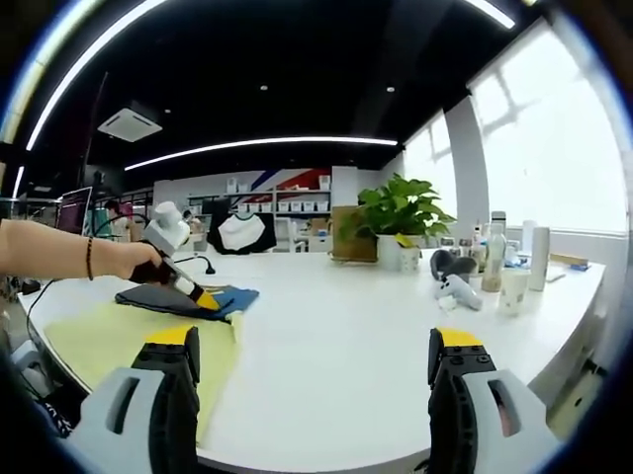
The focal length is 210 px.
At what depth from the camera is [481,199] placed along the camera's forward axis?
1.785 metres

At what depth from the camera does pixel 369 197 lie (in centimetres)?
78.0

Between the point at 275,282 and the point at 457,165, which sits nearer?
the point at 275,282

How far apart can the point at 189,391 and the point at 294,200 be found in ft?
17.400

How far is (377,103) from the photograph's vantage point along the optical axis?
2.479 meters

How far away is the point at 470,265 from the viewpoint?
0.427 m

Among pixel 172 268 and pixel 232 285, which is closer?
pixel 172 268

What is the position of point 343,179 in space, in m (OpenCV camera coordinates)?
(0.775, -1.502, 5.321)

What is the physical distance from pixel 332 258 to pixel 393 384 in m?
0.814

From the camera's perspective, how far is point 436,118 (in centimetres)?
249.9

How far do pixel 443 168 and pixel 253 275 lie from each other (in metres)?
3.099

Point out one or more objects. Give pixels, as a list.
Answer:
- sheet [119,347]

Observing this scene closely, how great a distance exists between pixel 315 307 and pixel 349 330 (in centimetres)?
11.4

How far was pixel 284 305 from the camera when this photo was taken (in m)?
0.410

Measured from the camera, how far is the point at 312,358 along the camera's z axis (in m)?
0.227

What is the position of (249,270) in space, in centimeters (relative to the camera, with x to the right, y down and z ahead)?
(-24.1, 12.7, 74.8)

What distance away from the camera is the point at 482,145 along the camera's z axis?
63.66 inches
